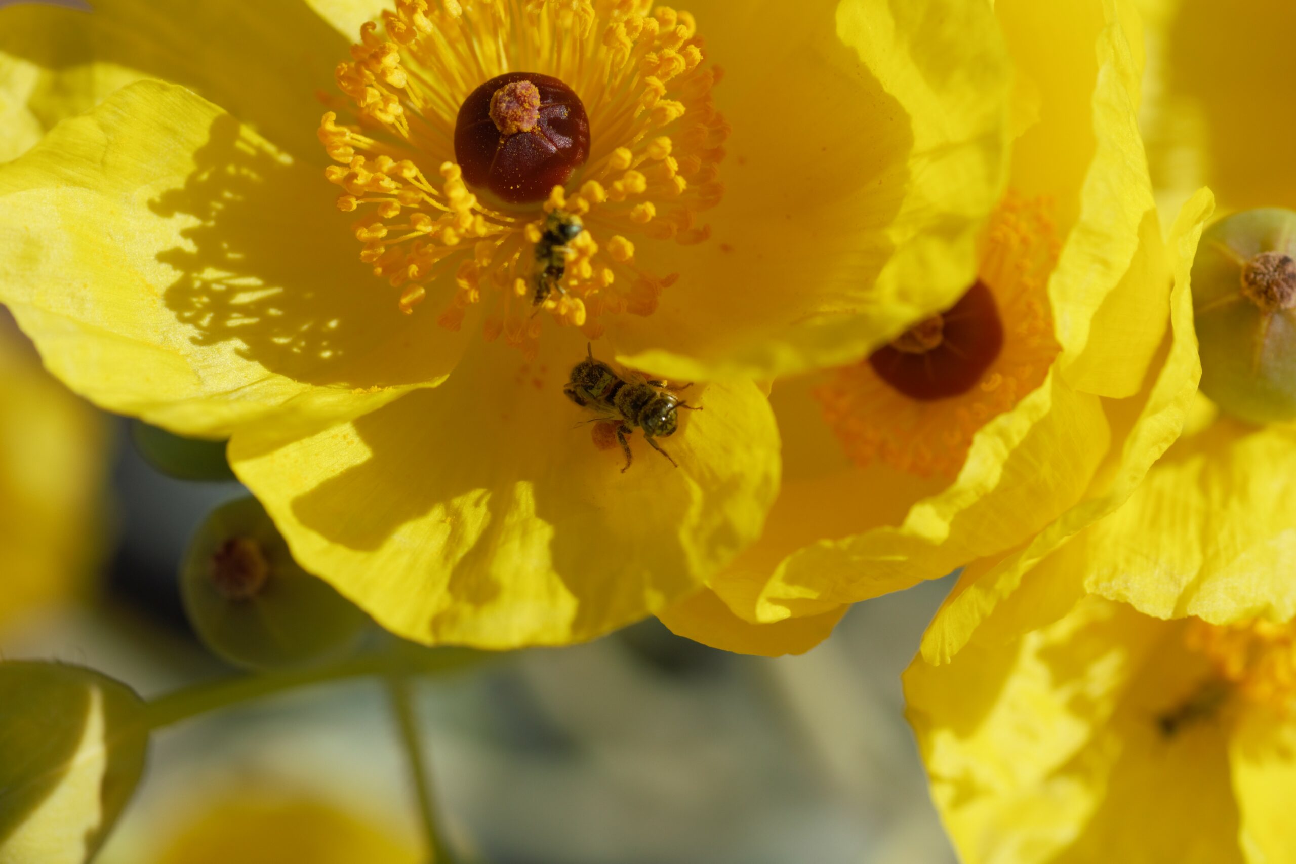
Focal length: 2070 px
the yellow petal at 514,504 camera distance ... 4.4 in
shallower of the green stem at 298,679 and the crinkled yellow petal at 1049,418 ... the crinkled yellow petal
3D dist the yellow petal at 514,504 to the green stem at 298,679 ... 0.9 in
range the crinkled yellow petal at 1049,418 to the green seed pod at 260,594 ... 1.8 in
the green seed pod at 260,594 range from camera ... 4.6 in
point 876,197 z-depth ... 4.3 in
